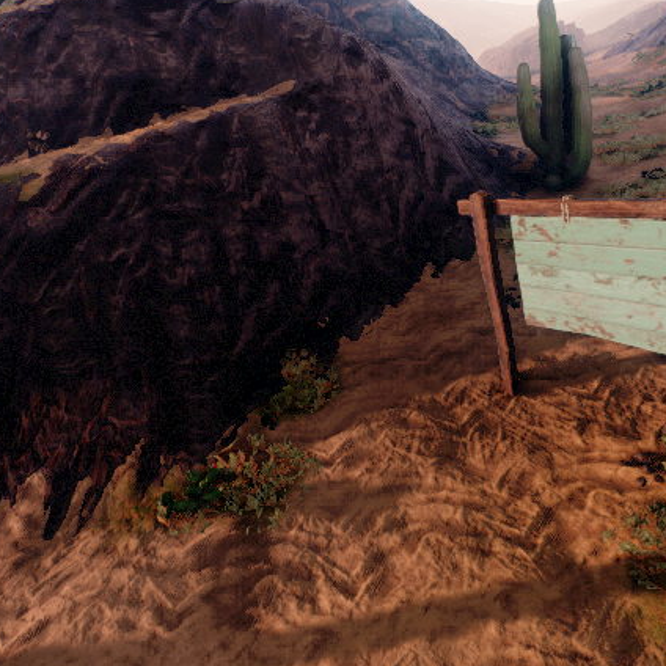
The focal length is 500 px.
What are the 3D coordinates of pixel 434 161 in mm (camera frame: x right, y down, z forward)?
(2081, -3605, 10318)

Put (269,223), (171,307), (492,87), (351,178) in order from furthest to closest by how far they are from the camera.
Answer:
(492,87) > (351,178) > (269,223) > (171,307)

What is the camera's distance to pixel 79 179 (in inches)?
273

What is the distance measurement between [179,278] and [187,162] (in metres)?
2.06

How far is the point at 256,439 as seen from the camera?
563 cm

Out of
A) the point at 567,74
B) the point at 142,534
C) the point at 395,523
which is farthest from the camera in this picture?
the point at 567,74

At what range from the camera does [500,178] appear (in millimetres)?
12270

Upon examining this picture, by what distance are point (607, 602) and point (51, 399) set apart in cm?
568

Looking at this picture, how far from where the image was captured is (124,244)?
6.57m

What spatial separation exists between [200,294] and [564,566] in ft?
16.2

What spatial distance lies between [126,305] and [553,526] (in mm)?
5192

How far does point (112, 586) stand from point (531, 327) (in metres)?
5.51

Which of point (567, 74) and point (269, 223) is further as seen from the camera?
point (567, 74)

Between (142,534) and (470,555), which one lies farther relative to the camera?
(142,534)

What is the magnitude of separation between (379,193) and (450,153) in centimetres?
257

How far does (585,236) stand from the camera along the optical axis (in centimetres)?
424

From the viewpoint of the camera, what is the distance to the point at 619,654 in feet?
10.9

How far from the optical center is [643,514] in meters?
4.02

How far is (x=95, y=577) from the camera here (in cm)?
452

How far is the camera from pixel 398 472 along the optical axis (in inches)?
200

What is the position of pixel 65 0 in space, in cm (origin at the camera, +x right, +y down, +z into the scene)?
(-561, -696, 966)

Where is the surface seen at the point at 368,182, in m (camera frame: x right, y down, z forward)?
(0.64, -2.85, 9.31)
